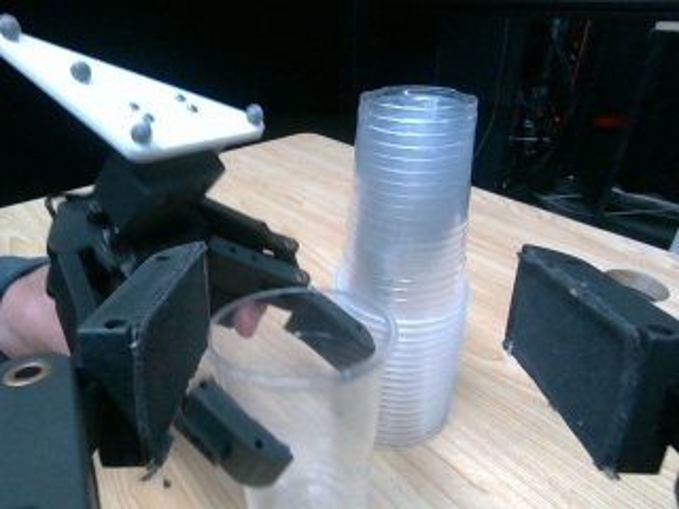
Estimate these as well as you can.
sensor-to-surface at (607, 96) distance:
1901 millimeters
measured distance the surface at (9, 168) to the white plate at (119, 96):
856 millimeters
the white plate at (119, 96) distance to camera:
158 millimeters
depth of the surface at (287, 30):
1257 millimeters
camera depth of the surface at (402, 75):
1691 millimeters
